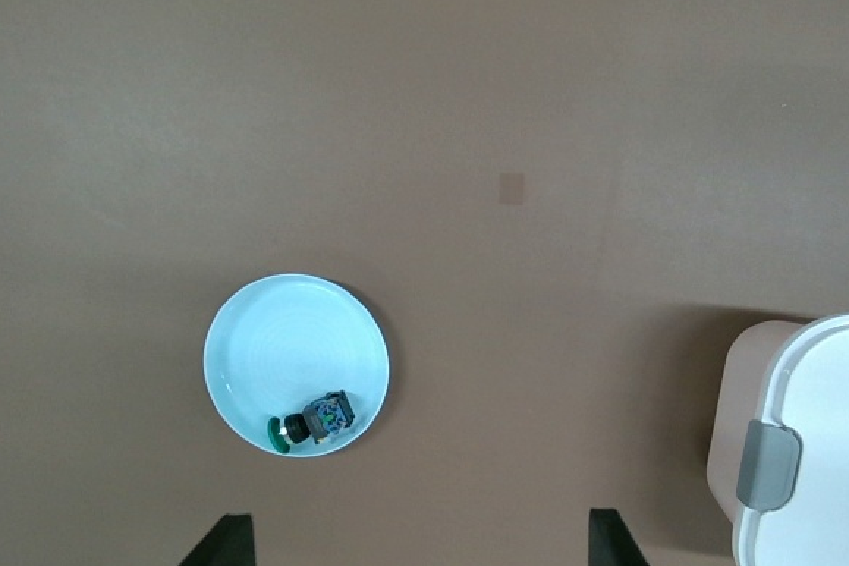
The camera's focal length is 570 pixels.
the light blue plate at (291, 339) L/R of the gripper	left
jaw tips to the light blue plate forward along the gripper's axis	408mm
